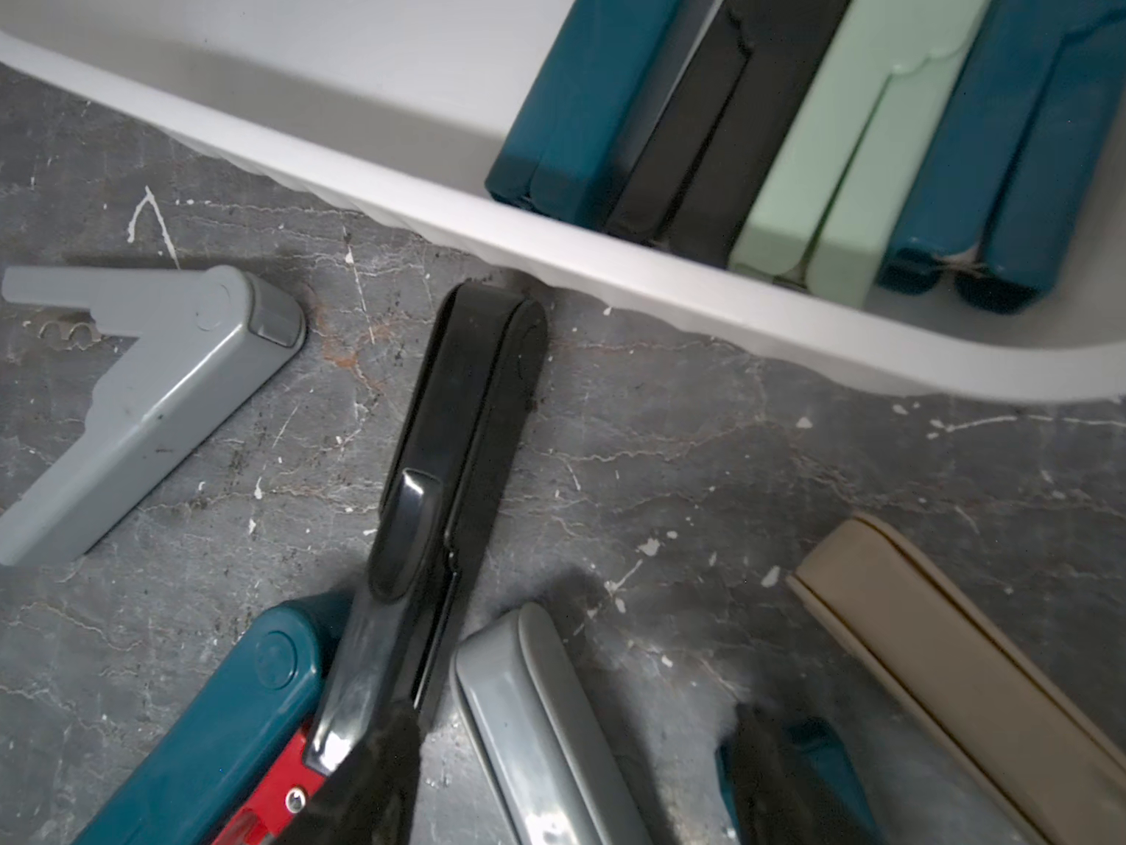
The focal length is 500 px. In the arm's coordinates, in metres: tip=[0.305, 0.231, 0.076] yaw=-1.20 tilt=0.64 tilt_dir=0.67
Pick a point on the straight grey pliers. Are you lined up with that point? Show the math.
Straight grey pliers: at (535, 734)
Going straight down, the gripper lands at: (628, 644)
Offset right in the image ≈ -0.021 m
Offset up in the image ≈ -0.016 m
Image right, in the arm's axes = (cos(yaw), sin(yaw)) = (cos(-1.20), sin(-1.20)) = (0.362, -0.932)
Image up, in the arm's axes = (-sin(yaw), cos(yaw)) = (0.932, 0.362)
Move = offset right × image right + offset up × image up = -0.021 × (0.362, -0.932) + (-0.016) × (0.932, 0.362) = (-0.023, 0.014) m
Target = tip + move = (0.305, 0.231) + (-0.023, 0.014) = (0.282, 0.245) m
Distance to move = √((-0.023)² + 0.014²) = 0.027 m
Lined up (within 0.02 m)? 0.027 ≥ 0.02, so no
